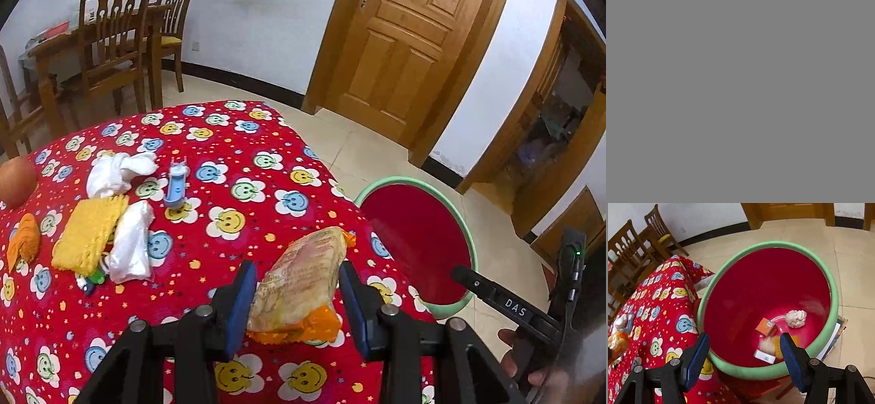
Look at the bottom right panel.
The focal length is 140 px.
the orange box seen at x=766, y=326 breadth (centimeters):
6.1
Euclidean distance the crumpled paper ball seen at x=796, y=318 to the orange box seen at x=766, y=326 (centimeters):
8.9
